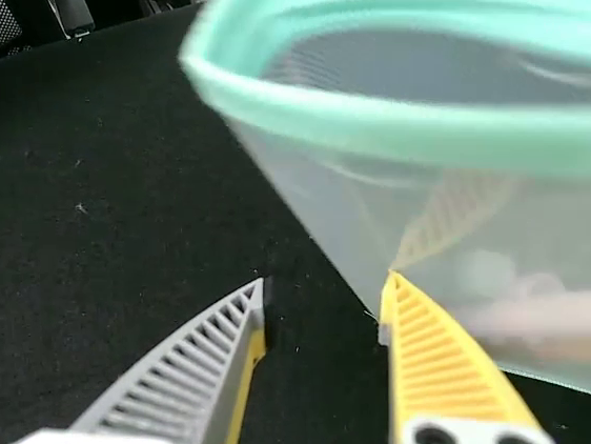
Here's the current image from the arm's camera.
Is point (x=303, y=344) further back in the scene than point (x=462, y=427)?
yes
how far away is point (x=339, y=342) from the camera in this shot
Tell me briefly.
Point (x=339, y=342) sits about 10.2 inches away.
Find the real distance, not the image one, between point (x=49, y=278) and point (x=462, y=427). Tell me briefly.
Estimated: 10.6 inches.
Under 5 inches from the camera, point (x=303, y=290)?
no
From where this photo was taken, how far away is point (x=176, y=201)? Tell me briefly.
12.4 inches from the camera.
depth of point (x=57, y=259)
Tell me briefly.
It's about 11.5 inches away.
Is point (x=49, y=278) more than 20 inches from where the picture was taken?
no
